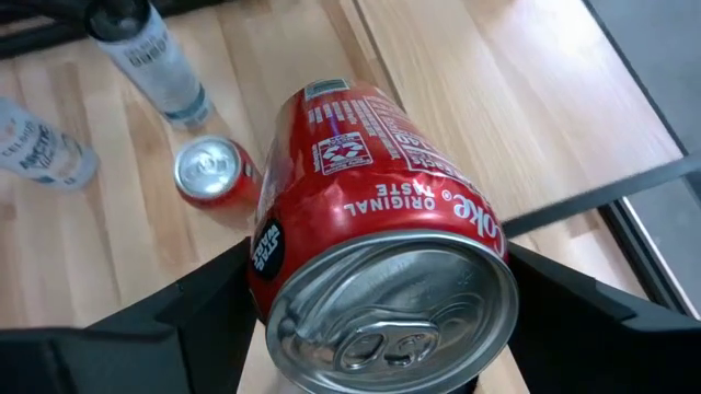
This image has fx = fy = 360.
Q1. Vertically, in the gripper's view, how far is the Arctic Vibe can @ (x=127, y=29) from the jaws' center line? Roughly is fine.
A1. up by 8 cm

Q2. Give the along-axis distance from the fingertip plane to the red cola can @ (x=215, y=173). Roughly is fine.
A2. 18 cm

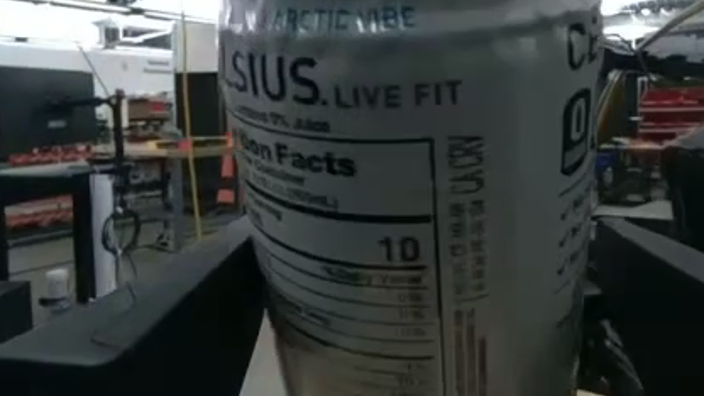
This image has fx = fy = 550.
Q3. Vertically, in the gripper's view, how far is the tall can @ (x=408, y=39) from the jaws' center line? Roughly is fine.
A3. up by 5 cm

